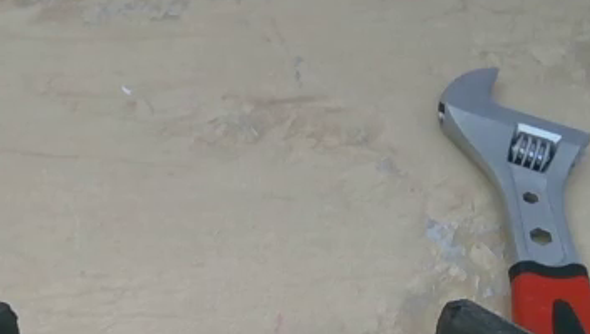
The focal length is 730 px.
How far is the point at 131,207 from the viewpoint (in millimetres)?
314

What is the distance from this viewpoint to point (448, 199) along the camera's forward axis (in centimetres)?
32.7

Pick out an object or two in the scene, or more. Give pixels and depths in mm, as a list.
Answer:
- orange-handled steel wrench (537, 204): 314 mm

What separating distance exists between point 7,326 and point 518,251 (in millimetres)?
216

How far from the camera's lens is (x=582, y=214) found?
0.326m

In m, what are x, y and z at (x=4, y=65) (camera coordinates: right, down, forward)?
(-0.155, -0.054, 0.381)

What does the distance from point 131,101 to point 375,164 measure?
4.94 inches

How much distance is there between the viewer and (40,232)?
30.2cm

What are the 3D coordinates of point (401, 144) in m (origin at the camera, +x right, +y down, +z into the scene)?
(0.049, -0.010, 0.351)

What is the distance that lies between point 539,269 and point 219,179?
139 millimetres

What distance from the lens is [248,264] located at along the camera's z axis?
0.296 m

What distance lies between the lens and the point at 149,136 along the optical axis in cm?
34.7

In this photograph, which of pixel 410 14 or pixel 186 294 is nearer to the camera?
pixel 186 294

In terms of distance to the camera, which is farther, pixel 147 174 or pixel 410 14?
pixel 410 14

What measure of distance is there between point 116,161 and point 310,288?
0.112m

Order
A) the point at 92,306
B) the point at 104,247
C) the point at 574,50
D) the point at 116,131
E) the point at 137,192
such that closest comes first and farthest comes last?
the point at 92,306 < the point at 104,247 < the point at 137,192 < the point at 116,131 < the point at 574,50

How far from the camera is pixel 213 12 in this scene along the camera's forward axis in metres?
0.421

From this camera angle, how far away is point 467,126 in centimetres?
34.6
